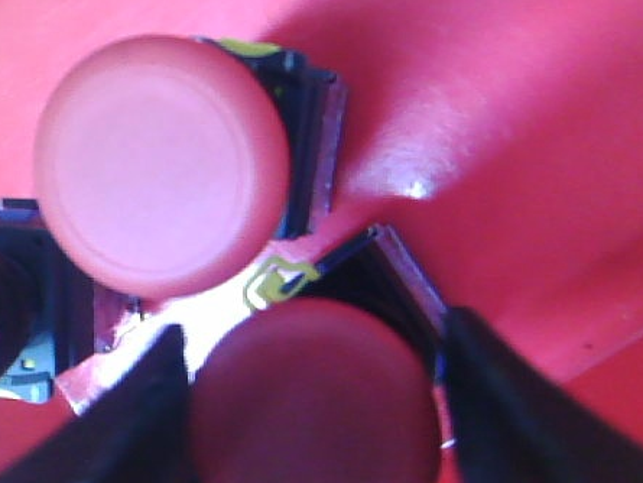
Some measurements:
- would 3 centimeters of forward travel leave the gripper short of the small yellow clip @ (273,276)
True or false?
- True
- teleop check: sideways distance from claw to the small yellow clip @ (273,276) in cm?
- Left by 1.1 centimeters
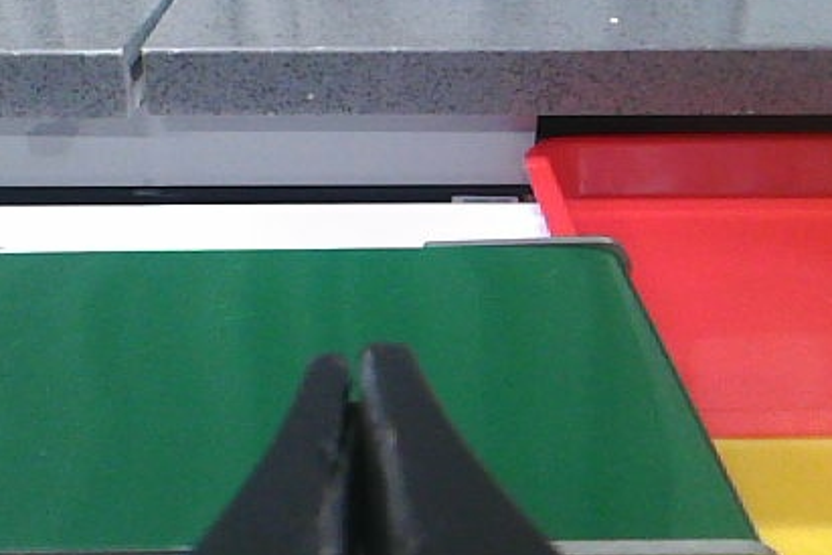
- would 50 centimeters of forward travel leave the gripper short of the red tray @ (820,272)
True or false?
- False
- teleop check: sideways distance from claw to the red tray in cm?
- Right by 22.8 centimeters
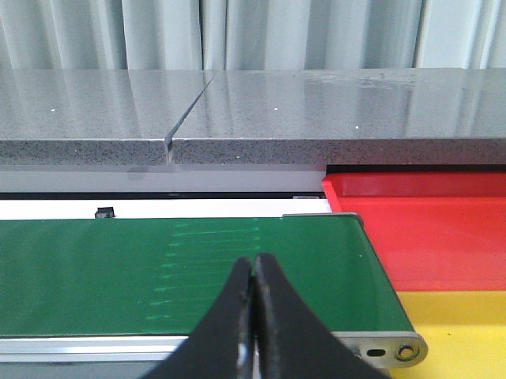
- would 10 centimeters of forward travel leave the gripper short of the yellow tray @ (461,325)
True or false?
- True
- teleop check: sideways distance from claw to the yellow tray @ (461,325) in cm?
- Right by 17.5 centimeters
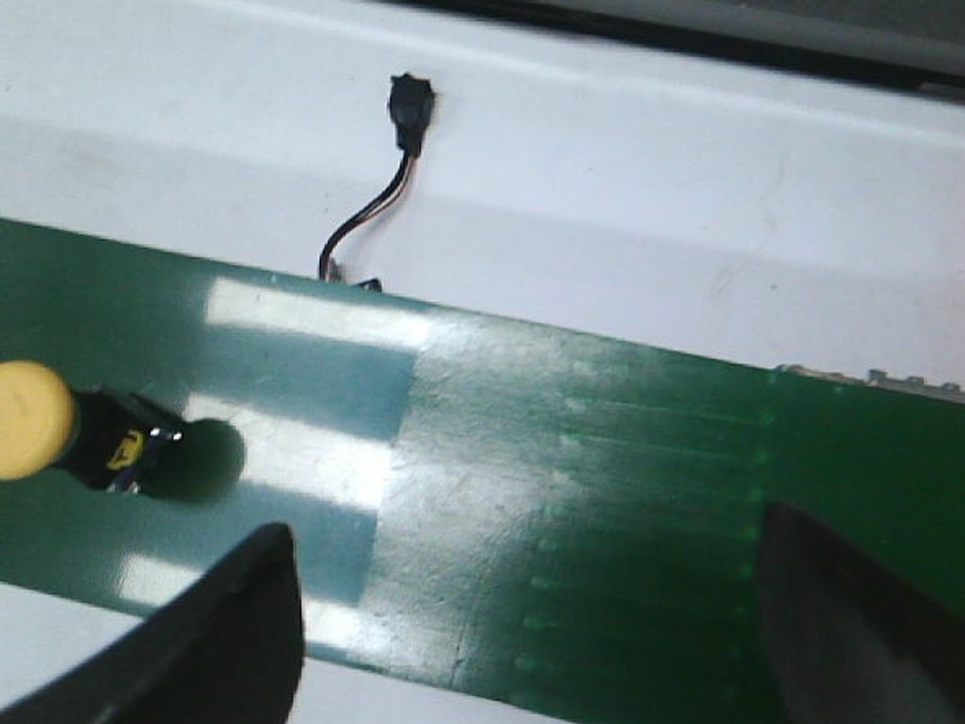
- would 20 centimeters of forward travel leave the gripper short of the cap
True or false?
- False
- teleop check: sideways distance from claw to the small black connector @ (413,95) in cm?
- Left by 5.3 centimeters
